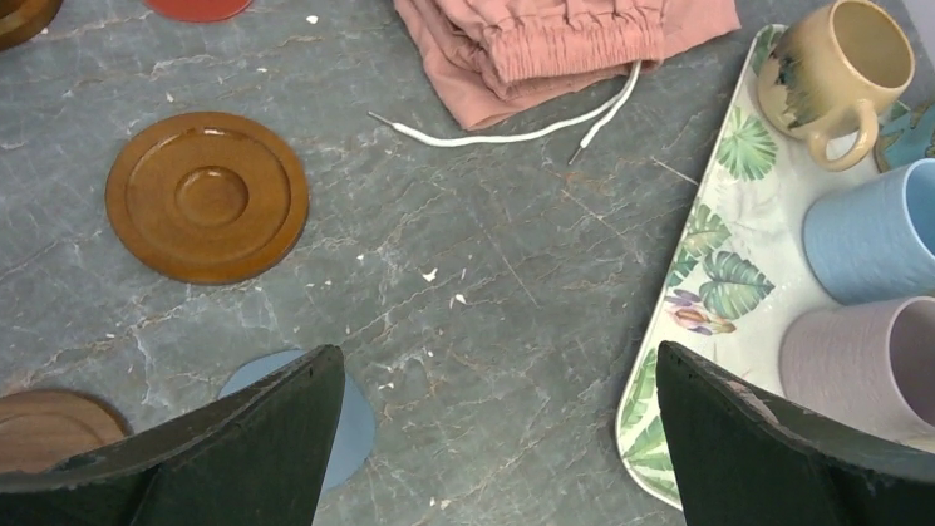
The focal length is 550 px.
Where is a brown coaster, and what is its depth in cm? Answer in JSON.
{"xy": [205, 195], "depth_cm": 32.5}
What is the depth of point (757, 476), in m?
0.090
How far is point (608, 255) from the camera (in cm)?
40.5
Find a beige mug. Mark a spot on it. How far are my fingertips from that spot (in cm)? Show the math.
Where the fingertips would meet: pixel (497, 355), depth ~ 14.9 cm
Beige mug: pixel (837, 67), depth ~ 40.0 cm
Forward = object depth - fingertip depth = 40.0 - 14.9 = 25.1 cm
Right of the fingertips ~ 25.0 cm
Down from the fingertips ~ -18.3 cm
Total distance = sqrt(forward**2 + right**2 + down**2) = sqrt(25.1**2 + 25.0**2 + (-18.3)**2) = 39.9 cm
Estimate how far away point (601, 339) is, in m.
0.386
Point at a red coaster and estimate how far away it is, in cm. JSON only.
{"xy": [205, 10], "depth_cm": 36.0}
